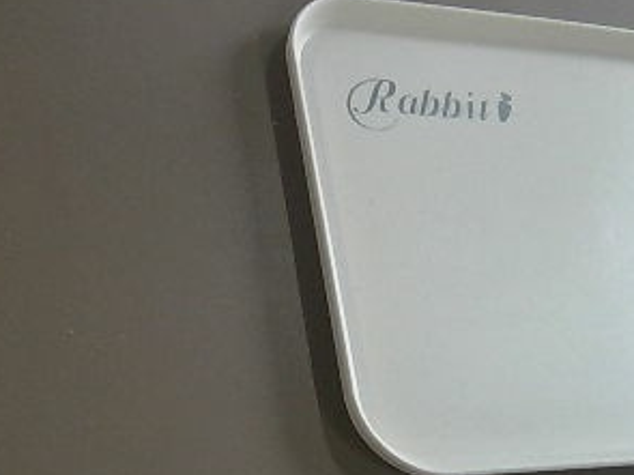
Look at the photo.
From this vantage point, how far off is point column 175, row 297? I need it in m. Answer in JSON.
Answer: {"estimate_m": 0.373}
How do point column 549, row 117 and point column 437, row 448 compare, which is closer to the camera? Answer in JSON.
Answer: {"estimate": "point column 437, row 448"}
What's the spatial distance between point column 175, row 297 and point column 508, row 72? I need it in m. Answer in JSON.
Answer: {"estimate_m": 0.214}
